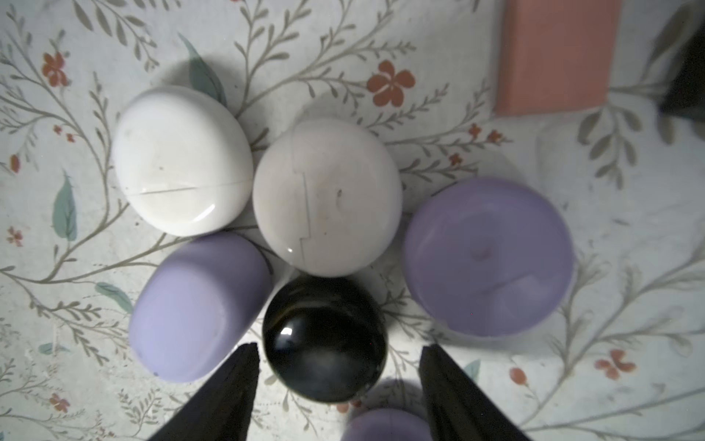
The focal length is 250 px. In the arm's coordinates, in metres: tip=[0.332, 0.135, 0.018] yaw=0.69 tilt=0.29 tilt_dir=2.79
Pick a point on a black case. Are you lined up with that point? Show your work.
Black case: at (324, 340)
Going straight down, the gripper lands at: (343, 357)
Gap right in the picture: about -0.007 m
Gap up in the picture: about 0.011 m
Picture right, in the arm's axes = (cos(yaw), sin(yaw)) = (cos(0.69), sin(0.69)) = (0.771, 0.637)
Picture up, in the arm's axes = (-sin(yaw), cos(yaw)) = (-0.637, 0.771)
Move = gap right * picture right + gap up * picture up = -0.007 * (0.771, 0.637) + 0.011 * (-0.637, 0.771) = (-0.012, 0.004) m
Target = tip + move = (0.332, 0.135) + (-0.012, 0.004) = (0.320, 0.139) m
Length of the move = sqrt((-0.012)^2 + 0.004^2) = 0.013 m
Lined up (within 0.02 m)? 0.013 < 0.02, so yes
